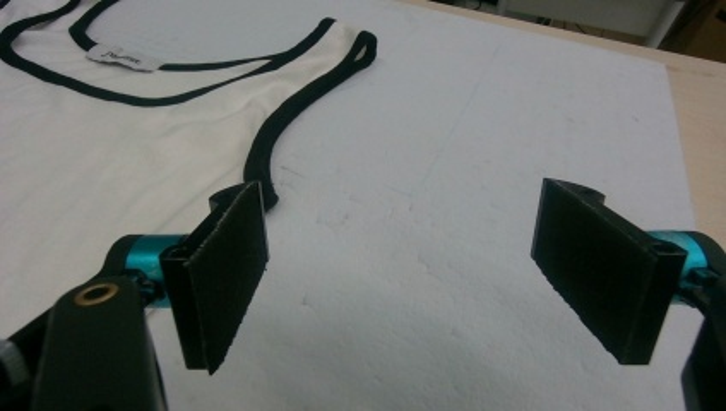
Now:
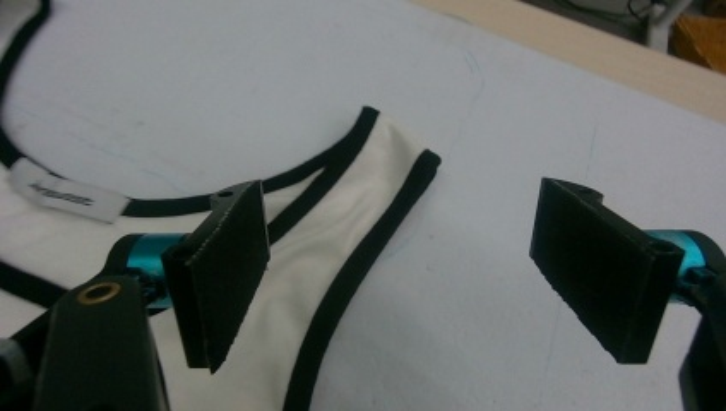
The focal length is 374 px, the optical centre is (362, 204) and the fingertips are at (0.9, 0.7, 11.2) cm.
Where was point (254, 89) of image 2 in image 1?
[250, 19]
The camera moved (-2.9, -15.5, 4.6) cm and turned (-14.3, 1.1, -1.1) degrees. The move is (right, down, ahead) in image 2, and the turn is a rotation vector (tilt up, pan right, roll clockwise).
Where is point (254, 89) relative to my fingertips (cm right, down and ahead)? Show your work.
In image 1: (250, 19)
Lens distortion: small
With the camera's turn undone = (250, 19) rotated by (14.3, -1.1, 1.1) degrees = (226, -121)
Parallax in y = -121 − 89 = -210 px
Pixels from centre = -121 − 204 = -325 px
Depth = (focal length × move down − pixels from centre × move ahead) / parallax = (374 × (-15.5) − (-325) × 4.6) / (-210) = (-5797 − (-1495)) / (-210) = -4302 / (-210) = 20.5 cm
Right of the camera = (x − centre x) × depth / focal length = (254 − 362) × 20.5 / 374 = -5.9 cm
Down from the camera = (y − centre y) × depth / focal length = (89 − 204) × 20.5 / 374 = -6.3 cm
Offset = (right, down, depth) − fingertips = (-5.9, -6.3, 20.5) − (0.9, 0.7, 11.2) = (-6.8, -7.0, 9.3) cm
Would closing now pinch that exact spot? no
